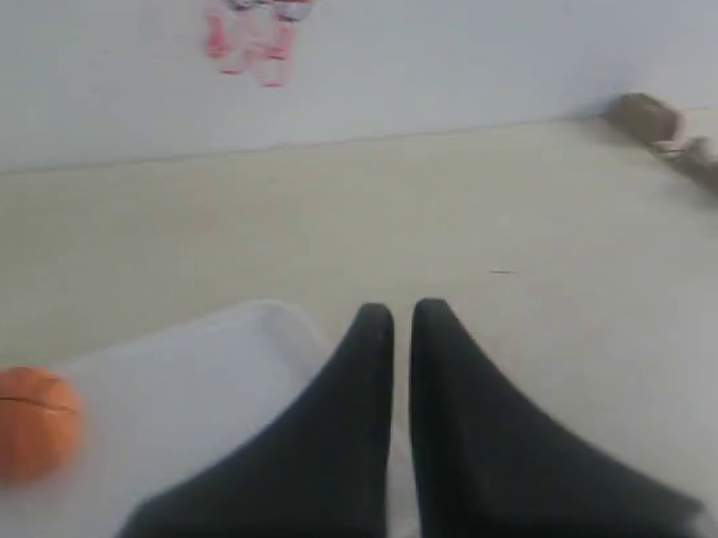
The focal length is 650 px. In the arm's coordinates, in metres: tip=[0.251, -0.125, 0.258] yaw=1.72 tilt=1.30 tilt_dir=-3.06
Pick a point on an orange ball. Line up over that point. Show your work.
Orange ball: at (26, 424)
Going straight down, the gripper lands: below the picture
Offset right in the picture ≈ -0.142 m
Offset up in the picture ≈ 0.129 m
Picture right, in the arm's axes = (cos(yaw), sin(yaw)) = (cos(1.72), sin(1.72)) = (-0.149, 0.989)
Picture up, in the arm's axes = (-sin(yaw), cos(yaw)) = (-0.989, -0.149)
Move = offset right × picture right + offset up × picture up = -0.142 × (-0.149, 0.989) + 0.129 × (-0.989, -0.149) = (-0.106, -0.160) m
New position = tip + move = (0.251, -0.125) + (-0.106, -0.160) = (0.145, -0.285) m
Length of the move = √((-0.106)² + (-0.160)²) = 0.192 m
Lined up before the move (within 0.02 m)? 0.192 ≥ 0.02, so no
